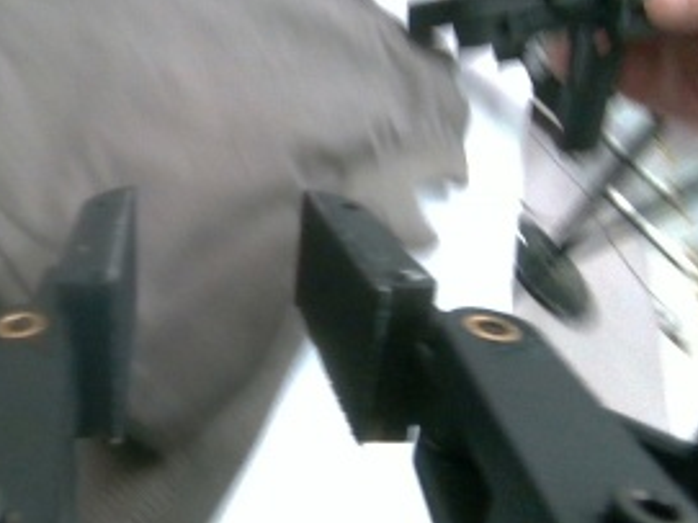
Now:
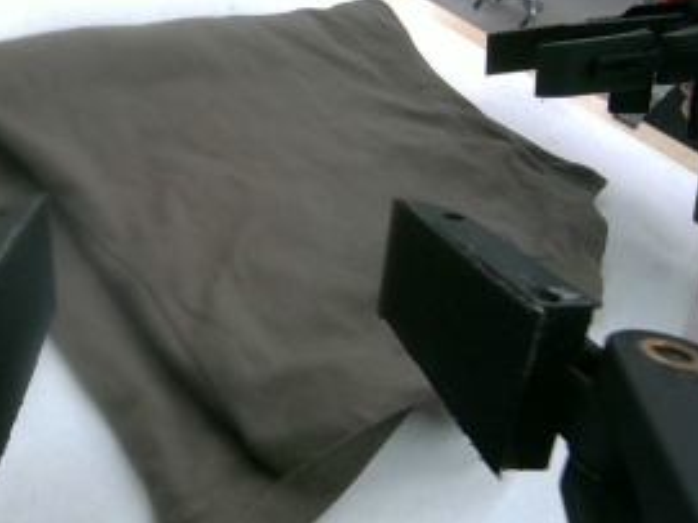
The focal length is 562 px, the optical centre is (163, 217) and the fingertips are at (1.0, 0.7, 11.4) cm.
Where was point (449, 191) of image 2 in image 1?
[325, 65]
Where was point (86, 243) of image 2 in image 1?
out of view
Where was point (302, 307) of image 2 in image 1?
[180, 212]
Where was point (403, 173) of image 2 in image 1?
[280, 40]
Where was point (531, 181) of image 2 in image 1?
[404, 65]
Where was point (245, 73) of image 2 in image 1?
out of view
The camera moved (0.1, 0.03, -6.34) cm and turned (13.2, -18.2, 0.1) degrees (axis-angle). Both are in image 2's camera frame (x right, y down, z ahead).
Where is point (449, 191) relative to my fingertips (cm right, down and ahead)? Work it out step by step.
In image 1: (325, 65)
Lens distortion: small
With the camera's turn undone = (325, 65) rotated by (-13.2, 18.2, -0.1) degrees = (535, 186)
Parallax in x = 535 - 449 = 86 px
Pixels from centre = 535 - 163 = 372 px
Depth = (focal length * move right - pixels from centre * move ahead) / parallax = (562 * 0.1 - 372 * (-6.34)) / 86 = (56.2 - (-2358.48)) / 86 = 2414.68 / 86 = 28.1 cm
Right of the camera = (x - centre x) * depth / focal length = (449 - 163) * 28.1 / 562 = 14.3 cm
Down from the camera = (y - centre y) * depth / focal length = (191 - 217) * 28.1 / 562 = -1.3 cm
Offset = (right, down, depth) - fingertips = (14.3, -1.3, 28.1) - (1.0, 0.7, 11.4) = (13.3, -2.0, 16.7) cm
Is that point where the fingertips would close? no
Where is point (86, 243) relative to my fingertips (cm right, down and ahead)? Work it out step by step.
In image 1: out of view, so can't triangulate
Depth by eye ~ 19.2 cm
Right of the camera = (x - centre x) * depth / focal length = (86 - 163) * 19.2 / 562 = -2.6 cm
Down from the camera = (y - centre y) * depth / focal length = (243 - 217) * 19.2 / 562 = 0.9 cm
Offset = (right, down, depth) - fingertips = (-2.6, 0.9, 19.2) - (1.0, 0.7, 11.4) = (-3.6, 0.2, 7.8) cm
Is that point where the fingertips would close? no
